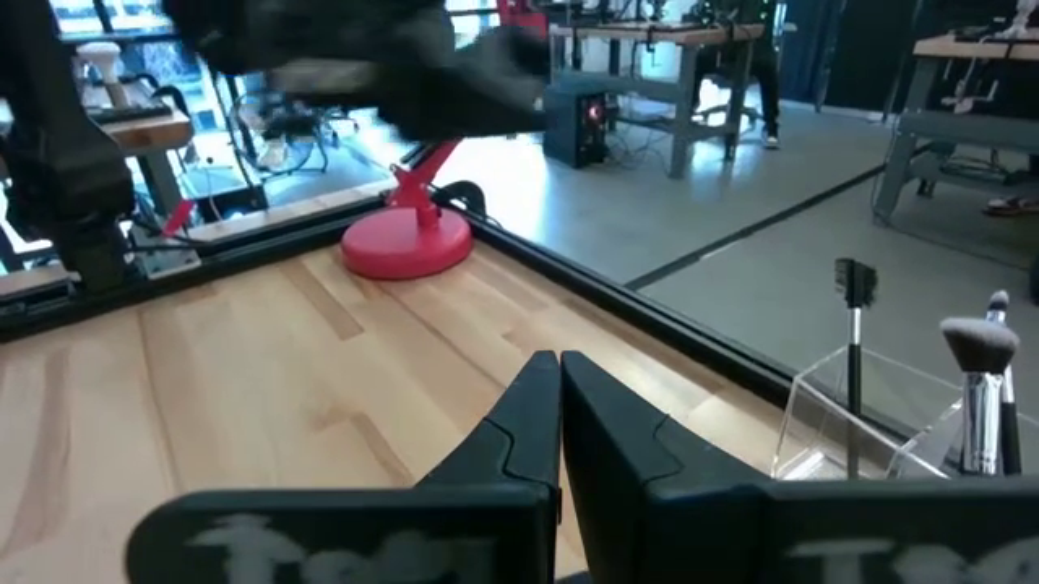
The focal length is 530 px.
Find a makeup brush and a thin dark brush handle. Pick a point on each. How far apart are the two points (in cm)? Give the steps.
Makeup brush: pixel (982, 341), depth ≈ 24.6 cm
Thin dark brush handle: pixel (1008, 407), depth ≈ 24.3 cm
Gap in the image plane ≈ 3.2 cm
Depth gap = 24.6 - 24.3 = 0.3 cm
Distance = √(gap in the image plane² + depth gap²) = √(3.2² + 0.3²) = 3.2 cm
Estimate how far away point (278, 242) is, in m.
0.604
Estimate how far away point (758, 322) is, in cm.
192.4
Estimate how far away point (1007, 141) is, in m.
2.084
